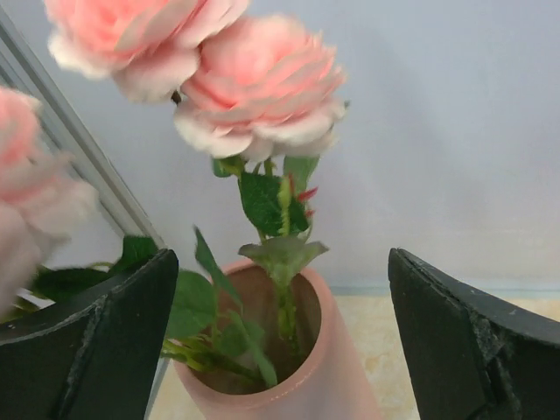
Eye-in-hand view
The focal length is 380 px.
Q: The salmon-pink vase sits on which side of the fingers, left or right?
A: right
